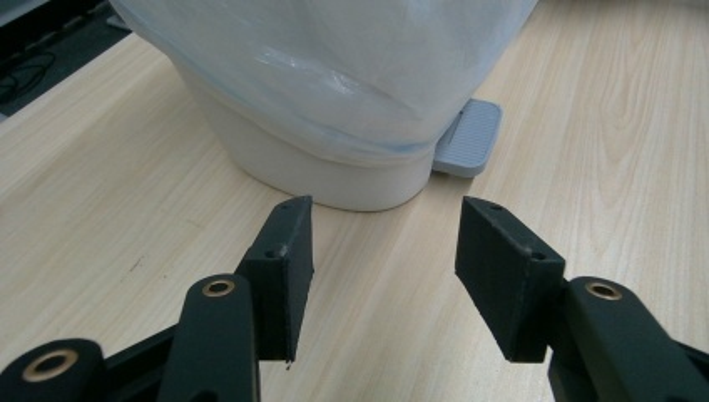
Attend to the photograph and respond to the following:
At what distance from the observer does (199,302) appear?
6.4 centimetres

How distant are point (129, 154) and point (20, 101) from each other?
5.820 feet

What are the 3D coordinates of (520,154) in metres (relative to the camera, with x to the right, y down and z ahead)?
(0.128, -0.036, 0.278)

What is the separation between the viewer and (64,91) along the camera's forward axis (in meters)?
0.386

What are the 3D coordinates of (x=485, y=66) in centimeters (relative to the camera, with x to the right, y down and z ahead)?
(6.3, -6.4, 17.3)

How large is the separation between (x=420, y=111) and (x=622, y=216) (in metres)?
0.177

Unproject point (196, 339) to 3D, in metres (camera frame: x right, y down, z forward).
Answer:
(-0.024, 0.021, 0.056)

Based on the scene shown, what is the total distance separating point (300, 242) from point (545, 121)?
278 mm

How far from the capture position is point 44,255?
0.264 meters

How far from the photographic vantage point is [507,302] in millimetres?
79

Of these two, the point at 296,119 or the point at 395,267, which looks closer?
the point at 296,119

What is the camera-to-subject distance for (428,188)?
26.7 cm

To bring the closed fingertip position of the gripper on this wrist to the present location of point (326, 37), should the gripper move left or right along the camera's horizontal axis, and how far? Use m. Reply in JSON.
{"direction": "left", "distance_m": 0.020}

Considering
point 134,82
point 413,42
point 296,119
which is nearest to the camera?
point 413,42

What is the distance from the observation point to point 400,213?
25.6cm

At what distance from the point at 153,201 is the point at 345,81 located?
0.699 feet

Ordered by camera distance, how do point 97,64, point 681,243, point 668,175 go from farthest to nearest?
point 97,64
point 668,175
point 681,243

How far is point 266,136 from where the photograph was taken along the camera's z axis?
21.6cm

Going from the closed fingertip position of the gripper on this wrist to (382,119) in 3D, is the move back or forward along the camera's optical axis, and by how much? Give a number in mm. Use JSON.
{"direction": "forward", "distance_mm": 47}

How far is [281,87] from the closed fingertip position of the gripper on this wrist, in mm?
82

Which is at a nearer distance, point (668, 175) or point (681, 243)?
point (681, 243)

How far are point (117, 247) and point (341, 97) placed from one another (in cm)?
21.3

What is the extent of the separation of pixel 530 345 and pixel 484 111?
8.70 inches

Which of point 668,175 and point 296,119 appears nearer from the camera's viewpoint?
point 296,119

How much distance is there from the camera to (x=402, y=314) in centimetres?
21.6

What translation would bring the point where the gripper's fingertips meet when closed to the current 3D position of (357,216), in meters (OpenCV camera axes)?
(-0.008, 0.004, 0.144)

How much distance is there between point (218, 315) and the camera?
61mm
